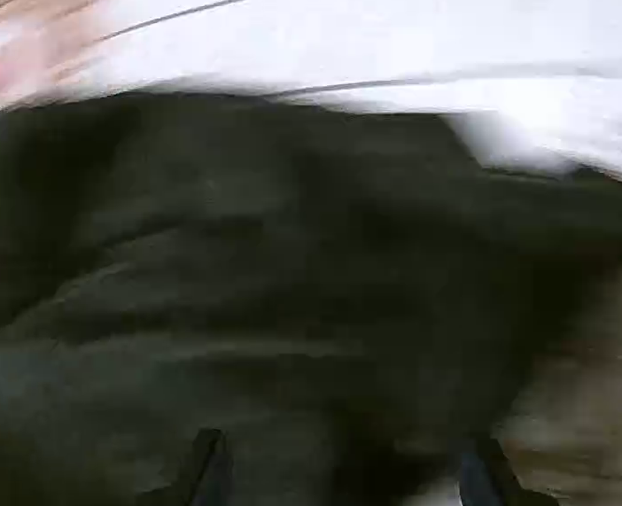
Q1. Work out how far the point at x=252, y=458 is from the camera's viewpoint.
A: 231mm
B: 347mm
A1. A: 231mm

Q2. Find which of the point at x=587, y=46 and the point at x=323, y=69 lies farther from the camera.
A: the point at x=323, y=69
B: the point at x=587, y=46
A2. A: the point at x=323, y=69

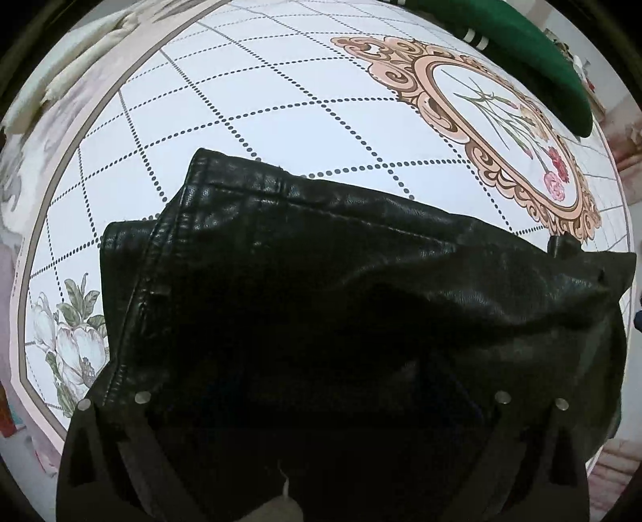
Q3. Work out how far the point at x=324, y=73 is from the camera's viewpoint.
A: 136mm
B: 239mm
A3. A: 136mm

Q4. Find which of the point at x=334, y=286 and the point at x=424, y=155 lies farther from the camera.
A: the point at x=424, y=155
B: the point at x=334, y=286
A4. A: the point at x=424, y=155

